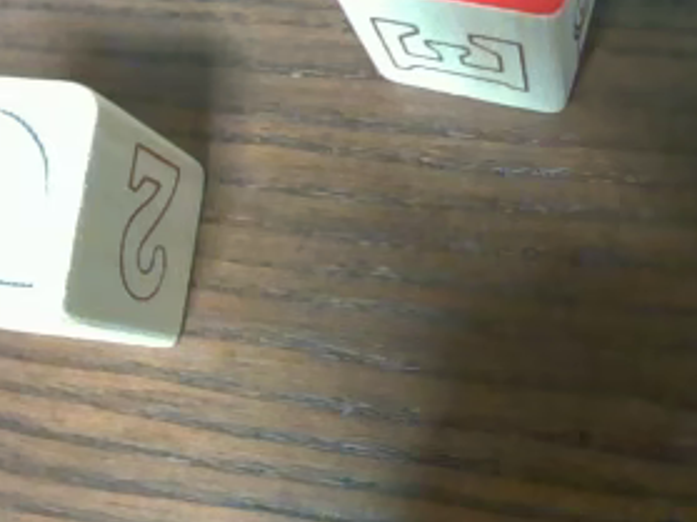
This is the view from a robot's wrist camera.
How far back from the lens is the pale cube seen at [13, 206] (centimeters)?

10.4 centimeters.

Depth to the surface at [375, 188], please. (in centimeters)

12.5 centimeters.

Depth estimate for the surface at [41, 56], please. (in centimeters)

14.6 centimeters.

